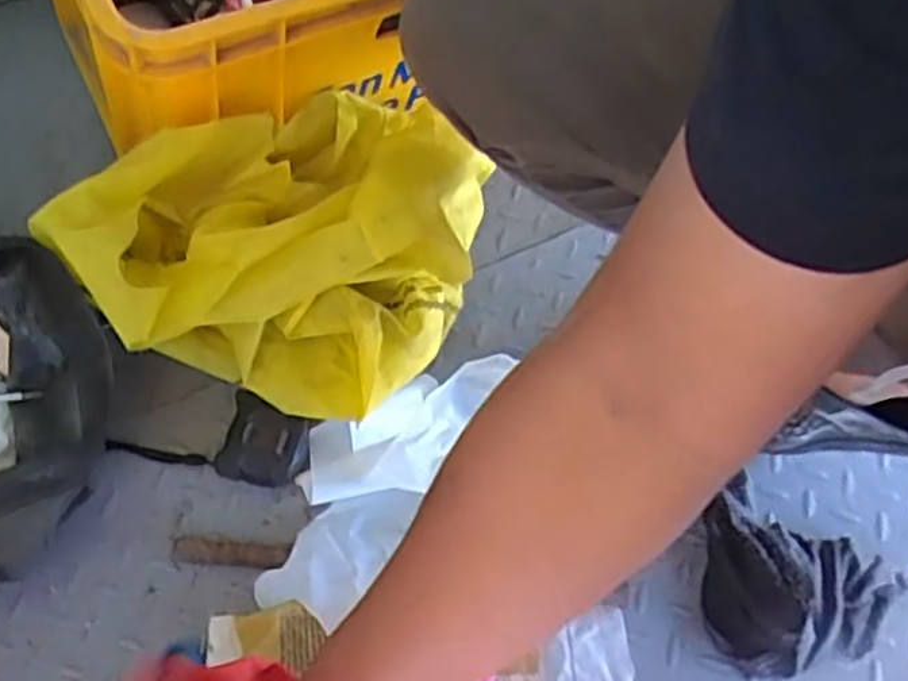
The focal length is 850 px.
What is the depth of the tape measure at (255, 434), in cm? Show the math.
Edges: (226, 431), (308, 460)
Real span ≈ 6.7 cm
Span in pixels = sqrt((308 - 226)^2 + (460 - 431)^2) = 87 px
Depth = focal length * real span / span in pixels = 850 * 6.7 / 87 = 65.5 cm
